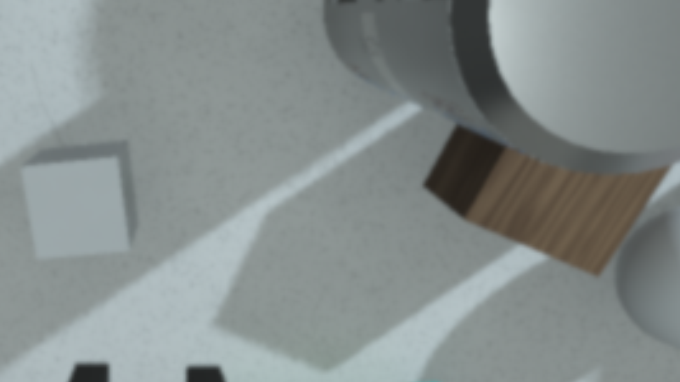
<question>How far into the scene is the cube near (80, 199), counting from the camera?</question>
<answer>Approximately 21.1 cm.</answer>
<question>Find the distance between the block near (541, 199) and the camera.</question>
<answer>Approximately 22.2 cm.</answer>
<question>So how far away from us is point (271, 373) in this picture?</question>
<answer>Approximately 26.8 cm.</answer>
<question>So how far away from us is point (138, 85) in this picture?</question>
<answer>Approximately 23.6 cm.</answer>
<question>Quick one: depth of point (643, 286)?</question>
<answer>Approximately 24.7 cm.</answer>
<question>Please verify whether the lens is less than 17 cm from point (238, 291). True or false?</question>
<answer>False.</answer>
